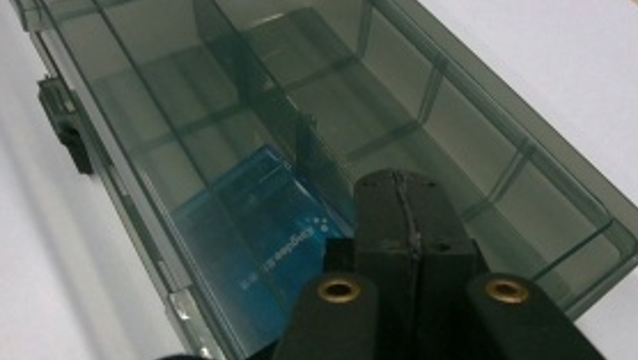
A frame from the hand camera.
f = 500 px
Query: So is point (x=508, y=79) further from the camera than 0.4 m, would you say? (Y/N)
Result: N.
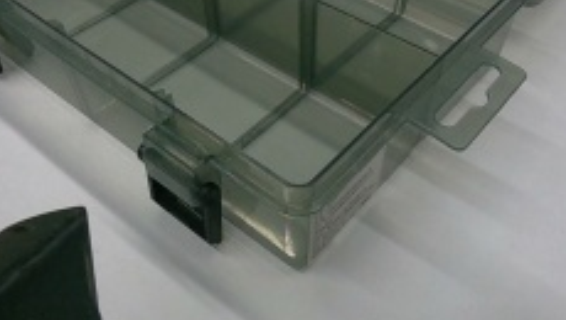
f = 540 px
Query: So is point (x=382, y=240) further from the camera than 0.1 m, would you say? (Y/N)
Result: Y.
